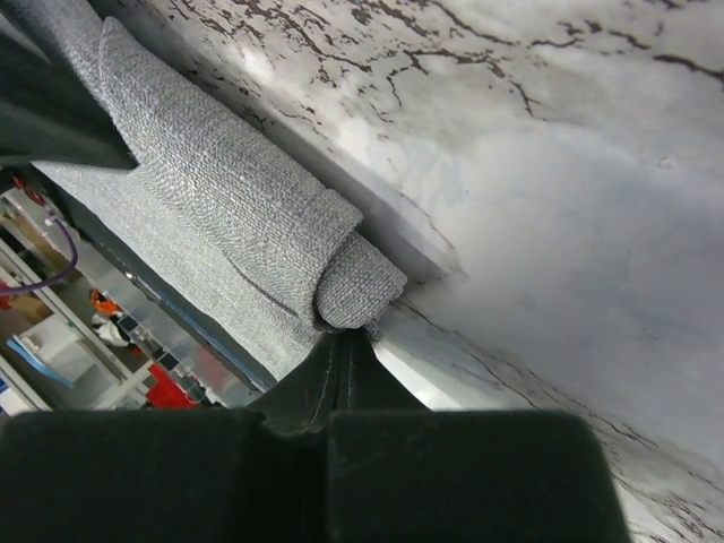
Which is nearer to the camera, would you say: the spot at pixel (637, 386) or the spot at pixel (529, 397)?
Closer: the spot at pixel (637, 386)

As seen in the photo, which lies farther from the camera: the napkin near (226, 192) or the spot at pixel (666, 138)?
That would be the napkin near (226, 192).

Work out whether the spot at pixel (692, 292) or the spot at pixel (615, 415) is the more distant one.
the spot at pixel (615, 415)

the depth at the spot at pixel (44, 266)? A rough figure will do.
Depth: 229 cm.

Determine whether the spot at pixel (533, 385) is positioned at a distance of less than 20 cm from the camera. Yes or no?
Yes

